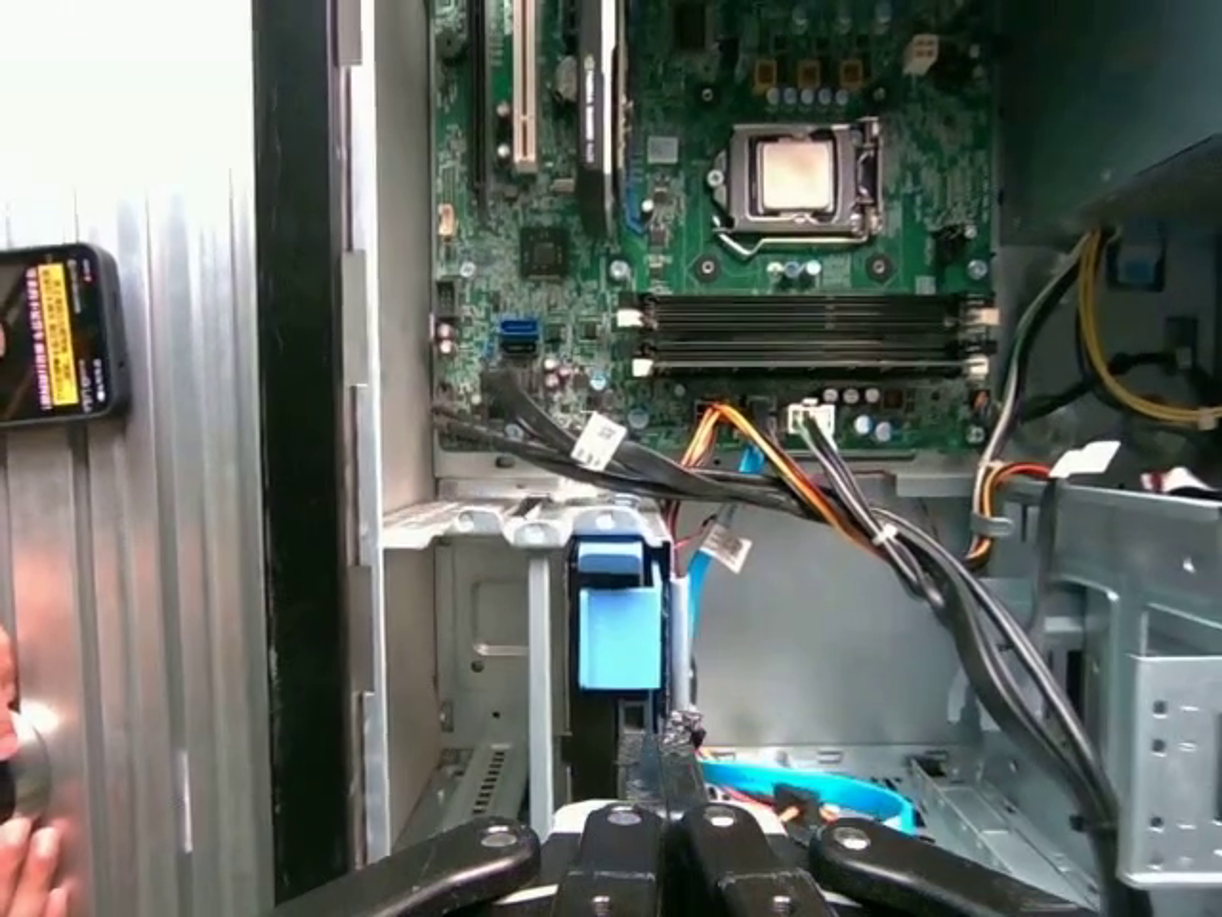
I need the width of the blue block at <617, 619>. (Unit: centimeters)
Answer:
Approx. 2.1 cm
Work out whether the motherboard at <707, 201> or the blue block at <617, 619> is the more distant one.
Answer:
The motherboard
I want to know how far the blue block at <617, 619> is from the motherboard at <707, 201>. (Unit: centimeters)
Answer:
Approx. 20.8 cm
